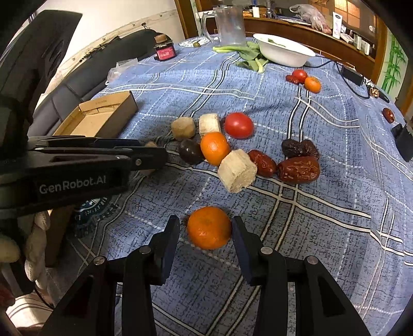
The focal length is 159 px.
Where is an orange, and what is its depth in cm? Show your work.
Pixel: (208, 228)
Opposite edges: (208, 205), (208, 250)
Size in the image = 250 − 205 = 45 px
Real size ≈ 3.3 cm
Distance = focal length × real size ÷ size in the image = 159 × 3.3 ÷ 45 = 11.7 cm
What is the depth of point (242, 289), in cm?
10.0
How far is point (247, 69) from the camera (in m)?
0.241
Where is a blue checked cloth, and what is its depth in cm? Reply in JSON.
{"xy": [322, 220], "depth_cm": 11.3}
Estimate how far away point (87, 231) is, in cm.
14.5
